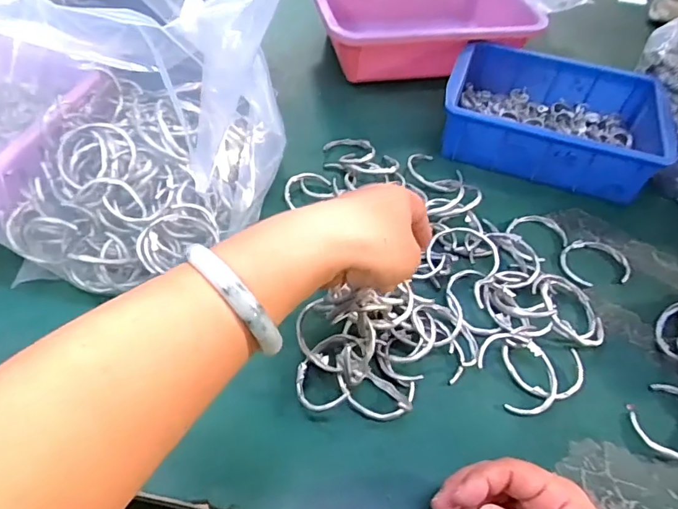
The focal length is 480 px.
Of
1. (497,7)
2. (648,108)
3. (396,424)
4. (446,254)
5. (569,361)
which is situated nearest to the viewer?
(396,424)

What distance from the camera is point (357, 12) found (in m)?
0.754

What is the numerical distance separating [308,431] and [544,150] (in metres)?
0.386

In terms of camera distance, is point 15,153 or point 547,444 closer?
point 547,444

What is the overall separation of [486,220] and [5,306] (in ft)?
1.534

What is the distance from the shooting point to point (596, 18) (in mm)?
870

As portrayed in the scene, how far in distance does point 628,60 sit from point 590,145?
0.377 meters

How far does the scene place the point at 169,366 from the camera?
7.86 inches

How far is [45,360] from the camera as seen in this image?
0.179 metres

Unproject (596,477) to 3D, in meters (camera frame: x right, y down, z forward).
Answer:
(0.192, 0.166, 0.363)

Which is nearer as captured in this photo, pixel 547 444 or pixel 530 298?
pixel 547 444

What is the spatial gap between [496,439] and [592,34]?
80.3 cm

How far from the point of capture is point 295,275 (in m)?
0.234

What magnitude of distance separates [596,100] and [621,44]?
0.325 m

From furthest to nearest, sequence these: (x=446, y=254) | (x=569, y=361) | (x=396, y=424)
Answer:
(x=446, y=254) > (x=569, y=361) > (x=396, y=424)

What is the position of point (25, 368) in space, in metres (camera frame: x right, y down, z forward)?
(-0.118, 0.043, 0.179)

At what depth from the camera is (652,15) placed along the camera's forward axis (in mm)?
797

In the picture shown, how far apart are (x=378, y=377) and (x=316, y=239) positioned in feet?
0.632

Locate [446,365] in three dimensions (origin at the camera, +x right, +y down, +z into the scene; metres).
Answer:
(0.091, 0.094, 0.411)

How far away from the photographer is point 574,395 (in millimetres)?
399

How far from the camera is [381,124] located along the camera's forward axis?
634mm

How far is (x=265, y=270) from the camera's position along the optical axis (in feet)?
0.742

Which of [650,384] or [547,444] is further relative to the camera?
[650,384]
